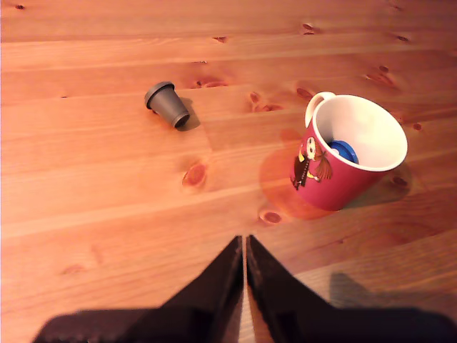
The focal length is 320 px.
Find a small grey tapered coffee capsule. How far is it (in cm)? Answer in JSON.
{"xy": [162, 99], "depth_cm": 31.9}
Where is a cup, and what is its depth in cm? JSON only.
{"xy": [325, 179], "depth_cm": 27.8}
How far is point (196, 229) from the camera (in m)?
0.28
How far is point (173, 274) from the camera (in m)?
0.26
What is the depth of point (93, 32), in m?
0.40
